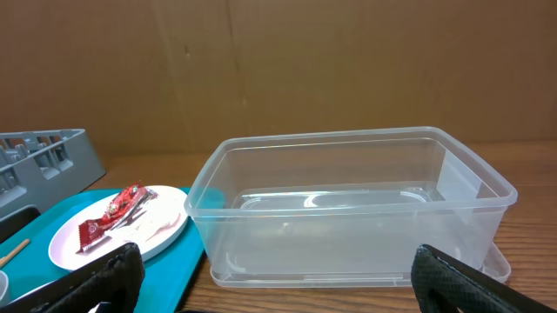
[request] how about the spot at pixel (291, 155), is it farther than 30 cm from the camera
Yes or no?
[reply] yes
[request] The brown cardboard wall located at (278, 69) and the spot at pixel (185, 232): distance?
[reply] about 34.9 cm
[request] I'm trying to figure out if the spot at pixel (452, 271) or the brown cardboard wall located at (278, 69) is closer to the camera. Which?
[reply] the spot at pixel (452, 271)
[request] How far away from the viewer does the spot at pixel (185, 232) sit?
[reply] about 40.3 cm
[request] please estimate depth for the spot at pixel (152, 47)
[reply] about 57.9 cm
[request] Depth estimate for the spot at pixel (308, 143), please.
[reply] about 41.7 cm
